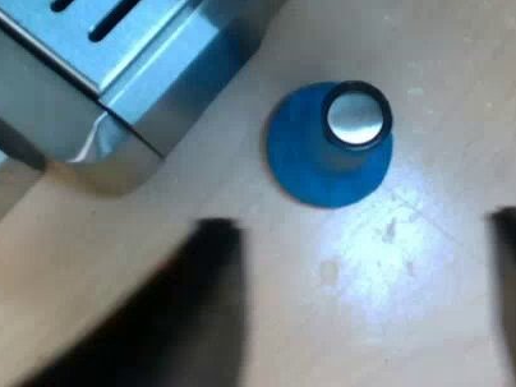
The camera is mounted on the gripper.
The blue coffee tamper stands three inches high.
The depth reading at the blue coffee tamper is ten inches.
